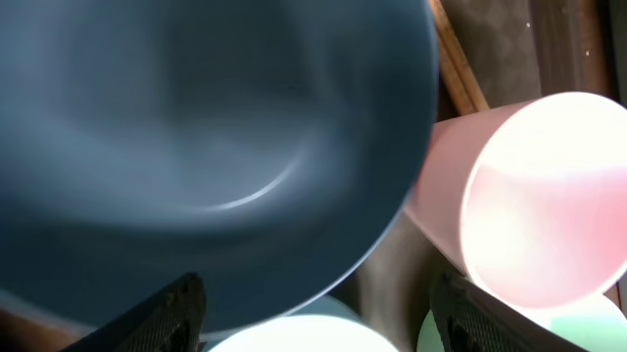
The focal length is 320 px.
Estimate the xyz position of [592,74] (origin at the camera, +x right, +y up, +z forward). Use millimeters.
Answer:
(167, 62, 190)

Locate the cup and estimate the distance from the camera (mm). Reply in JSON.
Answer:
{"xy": [530, 196], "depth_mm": 141}

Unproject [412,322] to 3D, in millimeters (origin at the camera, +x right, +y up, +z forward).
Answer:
(61, -92, 199)

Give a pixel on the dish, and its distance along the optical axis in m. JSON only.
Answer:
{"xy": [196, 147], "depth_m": 0.158}

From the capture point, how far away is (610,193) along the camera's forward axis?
0.12m

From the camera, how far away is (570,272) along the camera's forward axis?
116mm

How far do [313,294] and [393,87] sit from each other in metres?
0.09

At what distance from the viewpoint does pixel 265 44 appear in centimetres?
15.5

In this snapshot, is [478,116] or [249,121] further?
[249,121]

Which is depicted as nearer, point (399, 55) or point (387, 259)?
point (399, 55)

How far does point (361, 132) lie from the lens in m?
0.15

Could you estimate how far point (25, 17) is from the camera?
0.13 meters

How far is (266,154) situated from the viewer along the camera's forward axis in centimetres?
16.3

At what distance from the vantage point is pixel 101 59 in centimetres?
14.4

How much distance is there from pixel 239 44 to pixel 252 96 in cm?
2.5

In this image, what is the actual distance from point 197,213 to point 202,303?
0.07 metres

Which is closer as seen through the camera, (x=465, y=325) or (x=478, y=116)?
(x=465, y=325)

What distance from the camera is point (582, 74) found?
0.19 metres

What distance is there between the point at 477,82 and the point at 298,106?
0.10 m
